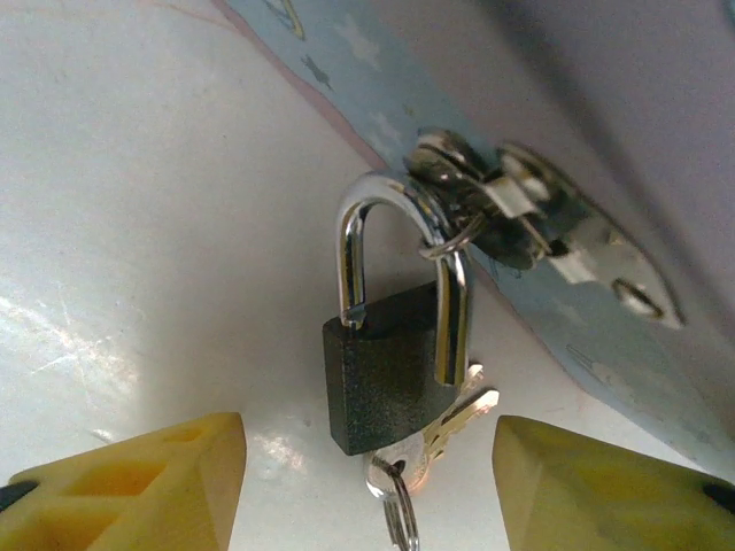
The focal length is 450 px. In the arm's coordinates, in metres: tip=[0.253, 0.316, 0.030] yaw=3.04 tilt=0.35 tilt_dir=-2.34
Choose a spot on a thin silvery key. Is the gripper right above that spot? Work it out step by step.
Thin silvery key: at (456, 420)
Going straight down, the gripper lands at: (371, 436)
Error right in the picture ≈ 0.025 m
Error up in the picture ≈ -0.007 m, after correcting for the viewing angle (in raw pixels, the point is above the landing spot)
Picture right, in the arm's axes = (cos(yaw), sin(yaw)) = (cos(3.04), sin(3.04)) = (-0.995, 0.101)
Picture up, in the arm's axes = (-sin(yaw), cos(yaw)) = (-0.101, -0.995)
Move = error right × picture right + error up × picture up = 0.025 × (-0.995, 0.101) + (-0.007) × (-0.101, -0.995) = (-0.024, 0.009) m
Target = tip + move = (0.253, 0.316) + (-0.024, 0.009) = (0.229, 0.325) m
Distance to move = √((-0.024)² + 0.009²) = 0.026 m
Lined up (within 0.02 m)? 0.026 ≥ 0.02, so no
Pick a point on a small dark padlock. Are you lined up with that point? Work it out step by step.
Small dark padlock: at (386, 372)
Going straight down, the gripper lands at: (371, 436)
Error right in the picture ≈ 0.002 m
Error up in the picture ≈ 0.015 m
Picture right, in the arm's axes = (cos(yaw), sin(yaw)) = (cos(3.04), sin(3.04)) = (-0.995, 0.101)
Picture up, in the arm's axes = (-sin(yaw), cos(yaw)) = (-0.101, -0.995)
Move = error right × picture right + error up × picture up = 0.002 × (-0.995, 0.101) + 0.015 × (-0.101, -0.995) = (-0.004, -0.015) m
Target = tip + move = (0.253, 0.316) + (-0.004, -0.015) = (0.249, 0.301) m
Distance to move = √((-0.004)² + (-0.015)²) = 0.016 m
Lined up (within 0.02 m)? 0.016 < 0.02, so yes
